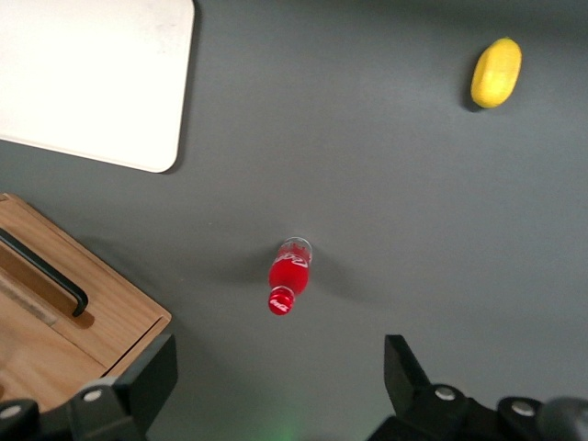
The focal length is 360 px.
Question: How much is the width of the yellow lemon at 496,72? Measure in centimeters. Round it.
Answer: around 6 centimeters

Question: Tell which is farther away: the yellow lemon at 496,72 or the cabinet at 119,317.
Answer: the cabinet

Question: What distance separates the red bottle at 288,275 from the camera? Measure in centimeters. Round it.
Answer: around 45 centimeters

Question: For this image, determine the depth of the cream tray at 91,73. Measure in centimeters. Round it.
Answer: around 54 centimeters

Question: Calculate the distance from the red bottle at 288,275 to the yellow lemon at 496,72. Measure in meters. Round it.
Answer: around 0.38 meters

